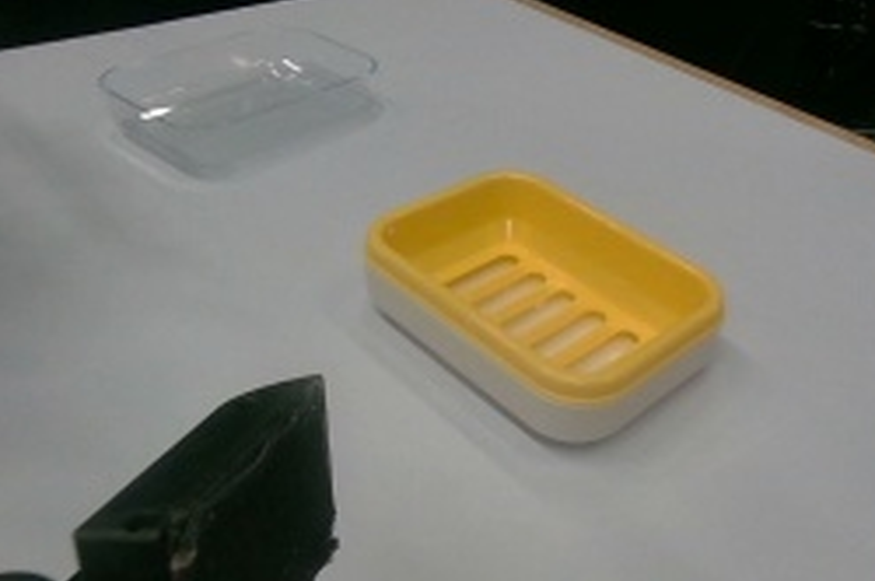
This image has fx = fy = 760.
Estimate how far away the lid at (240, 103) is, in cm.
45.9
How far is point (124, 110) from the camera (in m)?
0.43
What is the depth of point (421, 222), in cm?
31.9
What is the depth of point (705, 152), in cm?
45.8
